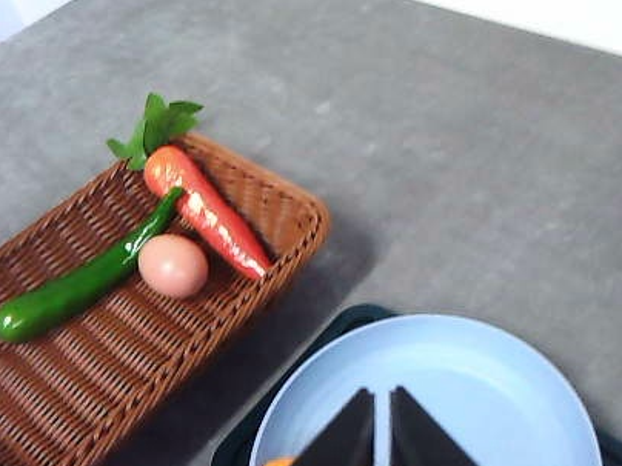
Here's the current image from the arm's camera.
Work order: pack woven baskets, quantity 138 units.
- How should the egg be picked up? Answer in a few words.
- Gently, with a light grip.
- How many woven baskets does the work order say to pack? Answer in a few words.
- 138 units
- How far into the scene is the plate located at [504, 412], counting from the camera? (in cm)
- 42.1cm
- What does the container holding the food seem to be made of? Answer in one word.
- Wicker
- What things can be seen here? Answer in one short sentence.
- There is a brown basket holding a carrot, a green pepper and an egg, next to a light blue plate on a dark tray, with a bit of something orange on the plate.
